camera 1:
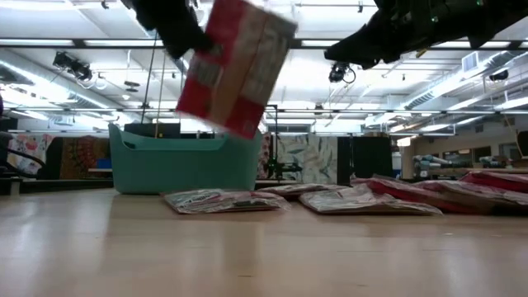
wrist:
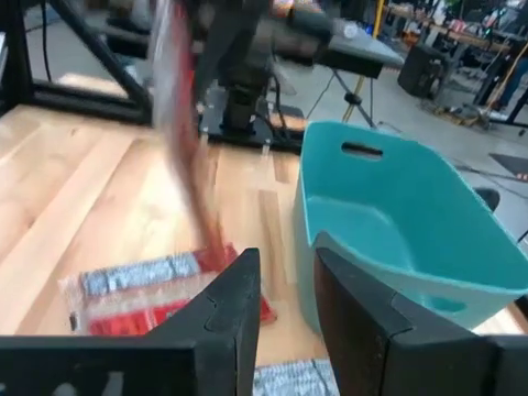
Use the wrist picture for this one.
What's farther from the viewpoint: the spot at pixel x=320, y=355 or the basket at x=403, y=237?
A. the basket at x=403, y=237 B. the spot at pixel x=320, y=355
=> A. the basket at x=403, y=237
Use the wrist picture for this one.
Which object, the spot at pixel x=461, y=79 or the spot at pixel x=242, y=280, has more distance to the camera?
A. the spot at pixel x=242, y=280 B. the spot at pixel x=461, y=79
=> B. the spot at pixel x=461, y=79
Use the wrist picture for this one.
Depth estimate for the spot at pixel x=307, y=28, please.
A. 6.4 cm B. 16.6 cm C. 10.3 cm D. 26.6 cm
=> D. 26.6 cm
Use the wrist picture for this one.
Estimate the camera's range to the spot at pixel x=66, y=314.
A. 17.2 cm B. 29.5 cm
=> B. 29.5 cm
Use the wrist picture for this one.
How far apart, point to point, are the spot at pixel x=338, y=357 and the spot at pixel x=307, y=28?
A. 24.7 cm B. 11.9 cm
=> A. 24.7 cm
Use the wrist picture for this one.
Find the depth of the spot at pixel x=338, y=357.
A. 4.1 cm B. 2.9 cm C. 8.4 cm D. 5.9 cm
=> C. 8.4 cm
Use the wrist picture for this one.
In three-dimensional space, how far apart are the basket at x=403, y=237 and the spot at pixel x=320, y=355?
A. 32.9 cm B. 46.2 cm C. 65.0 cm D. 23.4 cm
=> D. 23.4 cm
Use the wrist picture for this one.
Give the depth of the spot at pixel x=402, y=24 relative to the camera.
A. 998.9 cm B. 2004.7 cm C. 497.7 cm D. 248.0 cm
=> C. 497.7 cm
